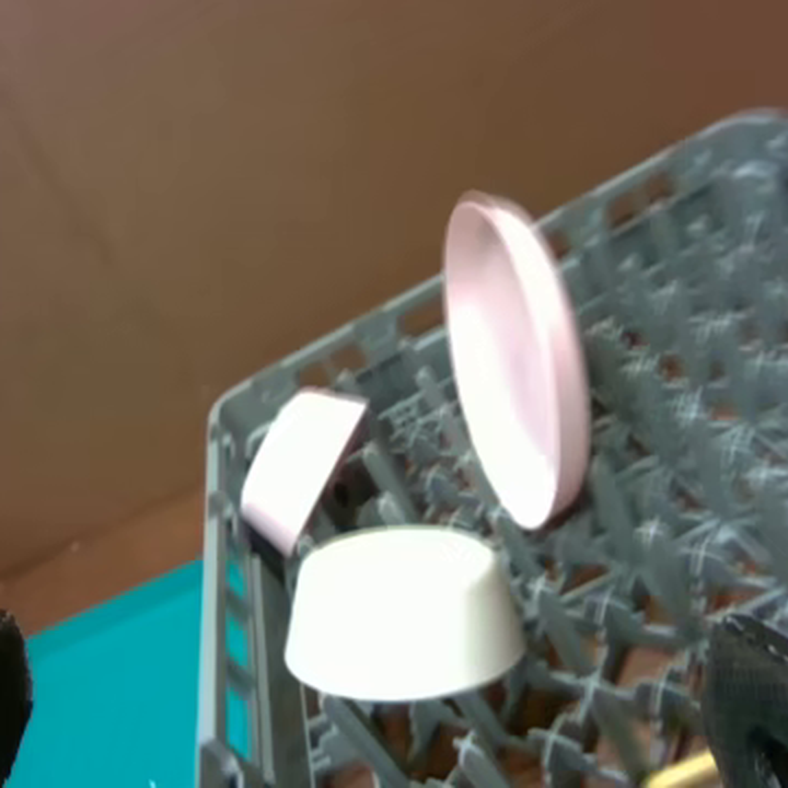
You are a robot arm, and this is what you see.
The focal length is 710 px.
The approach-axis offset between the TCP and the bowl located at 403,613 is 18 cm.
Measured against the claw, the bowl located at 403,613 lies right.
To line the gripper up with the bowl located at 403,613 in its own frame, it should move 2 cm right and 15 cm down.
